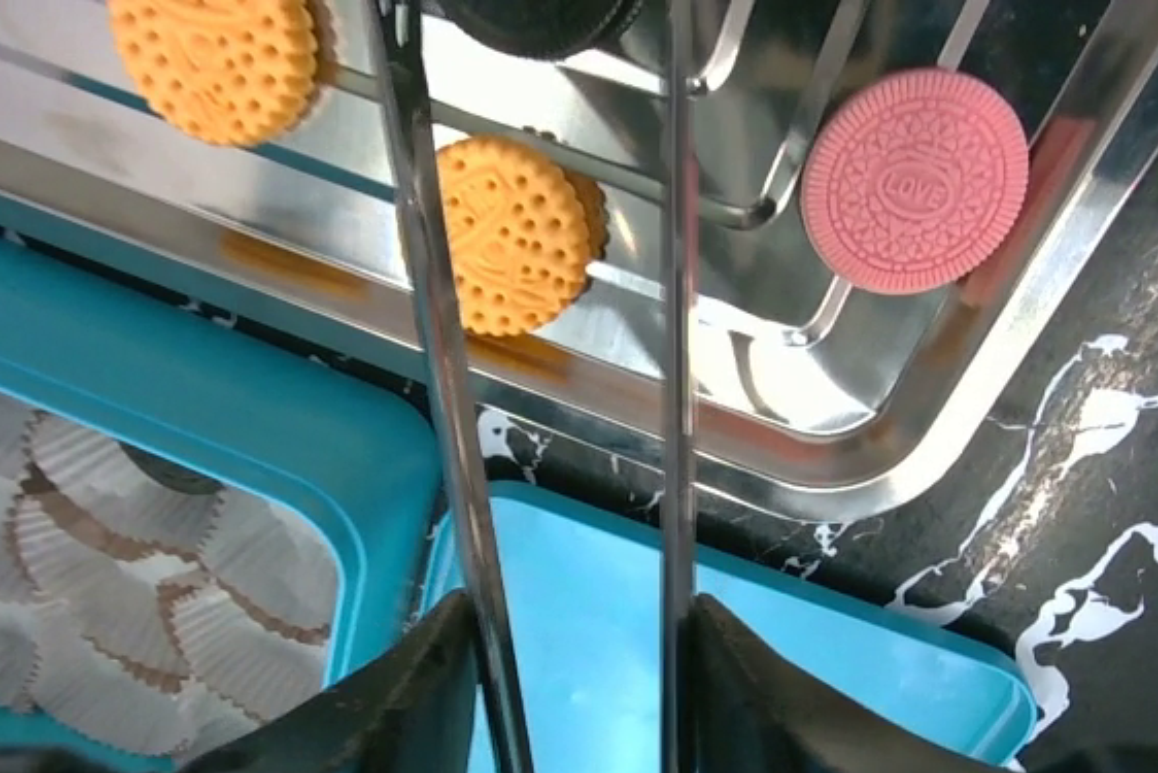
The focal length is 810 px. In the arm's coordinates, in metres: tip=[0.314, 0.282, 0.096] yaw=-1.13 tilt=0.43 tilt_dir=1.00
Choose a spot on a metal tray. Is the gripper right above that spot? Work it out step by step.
Metal tray: pixel (841, 400)
Where the gripper would land: (653, 437)
Gap right in the picture: about 0.048 m
Gap up in the picture: about 0.012 m
Picture right, in the arm's axes = (cos(yaw), sin(yaw)) = (cos(-1.13), sin(-1.13)) = (0.427, -0.904)
Picture up, in the arm's axes = (-sin(yaw), cos(yaw)) = (0.904, 0.427)
Move = gap right * picture right + gap up * picture up = 0.048 * (0.427, -0.904) + 0.012 * (0.904, 0.427) = (0.031, -0.038) m
Goal = tip + move = (0.314, 0.282) + (0.031, -0.038) = (0.345, 0.244) m
Distance to move = sqrt(0.031^2 + (-0.038)^2) = 0.049 m
Lined up (within 0.02 m)? 0.049 >= 0.02, so no
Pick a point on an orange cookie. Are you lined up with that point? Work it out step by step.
Orange cookie: pixel (223, 66)
Where the gripper would land: (653, 437)
Gap right in the picture: about -0.100 m
Gap up in the picture: about 0.089 m
Picture right, in the arm's axes = (cos(yaw), sin(yaw)) = (cos(-1.13), sin(-1.13)) = (0.427, -0.904)
Picture up, in the arm's axes = (-sin(yaw), cos(yaw)) = (0.904, 0.427)
Move = gap right * picture right + gap up * picture up = -0.100 * (0.427, -0.904) + 0.089 * (0.904, 0.427) = (0.038, 0.128) m
Goal = tip + move = (0.314, 0.282) + (0.038, 0.128) = (0.352, 0.410) m
Distance to move = sqrt(0.038^2 + 0.128^2) = 0.134 m
Lined up (within 0.02 m)? 0.134 >= 0.02, so no
